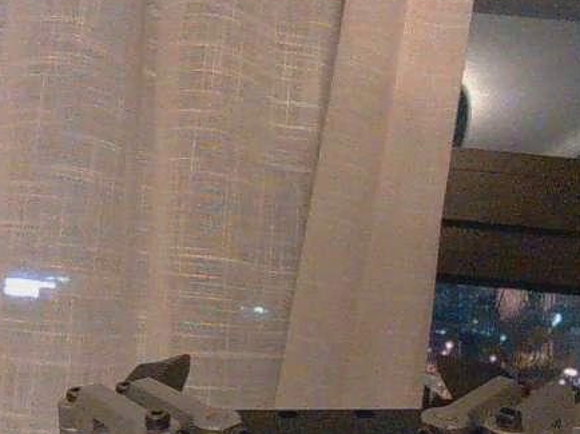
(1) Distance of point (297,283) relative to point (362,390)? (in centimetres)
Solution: 7.7 centimetres
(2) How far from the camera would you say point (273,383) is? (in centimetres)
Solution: 33.3 centimetres
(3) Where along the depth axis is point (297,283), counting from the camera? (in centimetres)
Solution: 33.7 centimetres
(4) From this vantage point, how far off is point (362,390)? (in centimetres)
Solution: 31.8 centimetres
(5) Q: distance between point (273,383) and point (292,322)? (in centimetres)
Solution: 4.3 centimetres
